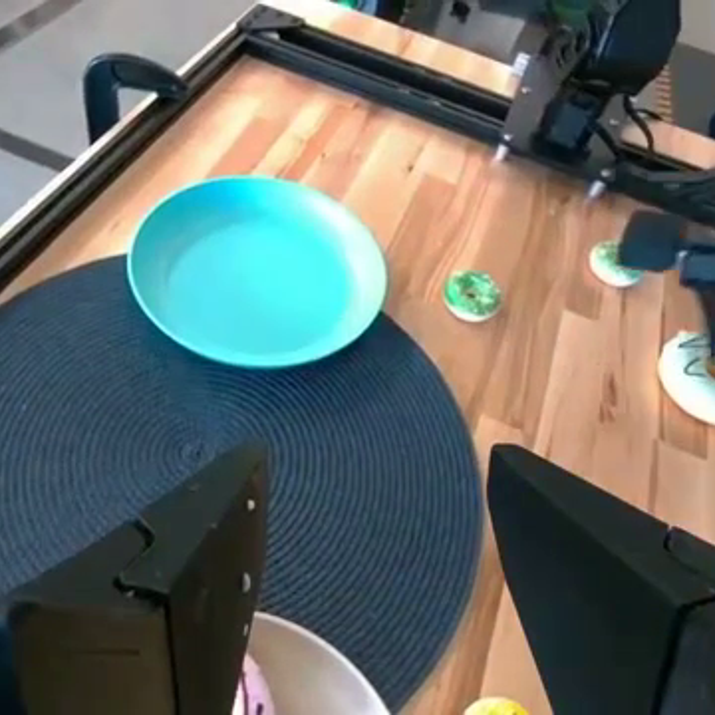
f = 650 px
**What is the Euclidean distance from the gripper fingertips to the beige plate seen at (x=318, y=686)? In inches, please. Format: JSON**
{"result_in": 10.8}

